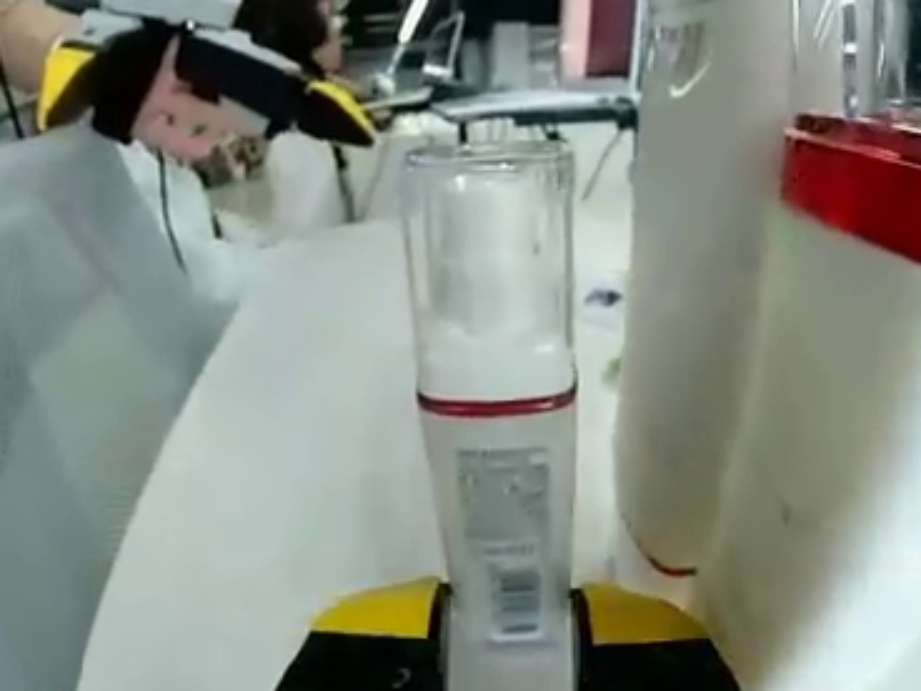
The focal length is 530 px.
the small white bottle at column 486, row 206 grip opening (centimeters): 2.5
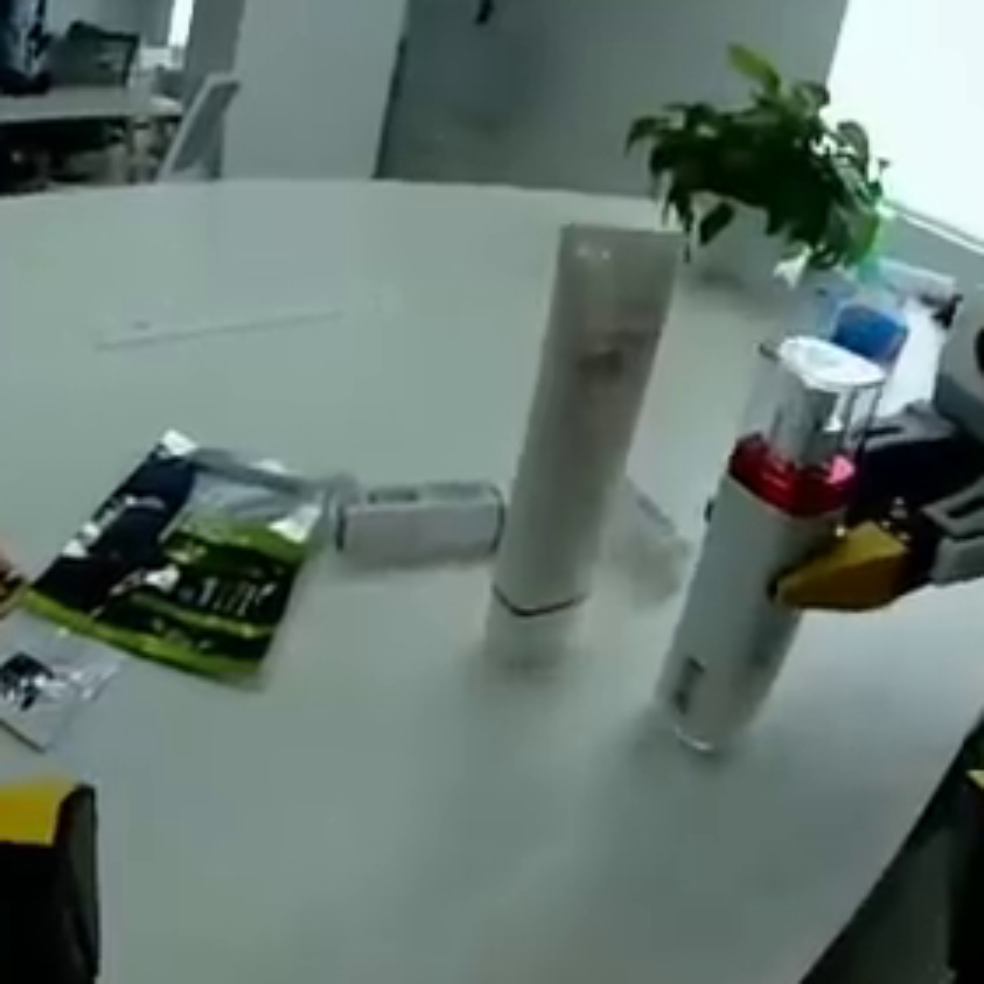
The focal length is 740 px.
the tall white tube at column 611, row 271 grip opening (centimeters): 3.7
